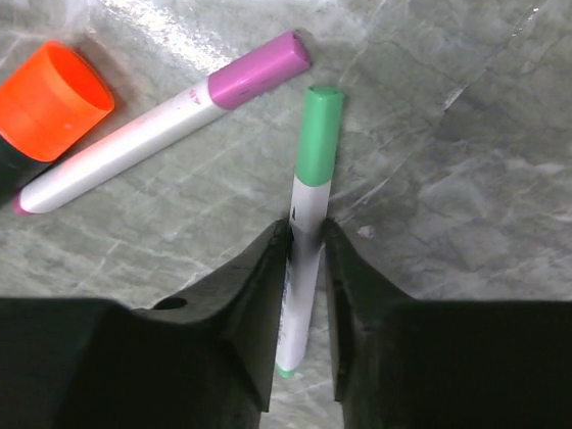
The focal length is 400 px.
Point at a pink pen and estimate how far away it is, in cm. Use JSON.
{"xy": [261, 70], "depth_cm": 11.9}
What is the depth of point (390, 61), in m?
0.124
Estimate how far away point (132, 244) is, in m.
0.163
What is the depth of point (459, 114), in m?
0.128
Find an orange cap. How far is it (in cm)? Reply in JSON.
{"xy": [55, 97], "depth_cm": 12.1}
